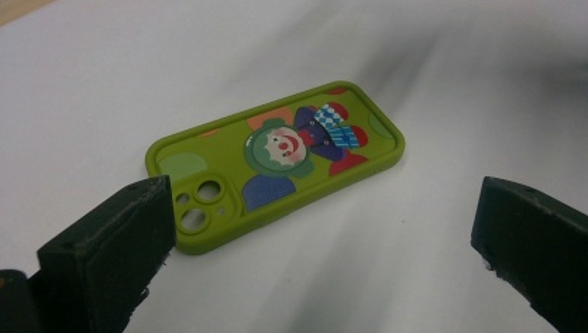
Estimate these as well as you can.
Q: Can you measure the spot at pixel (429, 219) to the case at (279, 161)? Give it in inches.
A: 3.7 in
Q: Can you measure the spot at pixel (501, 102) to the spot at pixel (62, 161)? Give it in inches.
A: 12.4 in
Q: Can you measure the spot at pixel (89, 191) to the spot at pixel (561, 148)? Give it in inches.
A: 12.3 in
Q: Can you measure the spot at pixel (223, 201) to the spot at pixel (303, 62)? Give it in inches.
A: 5.8 in
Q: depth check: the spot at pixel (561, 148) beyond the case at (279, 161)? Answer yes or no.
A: yes
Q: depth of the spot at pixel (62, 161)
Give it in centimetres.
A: 18.9 cm
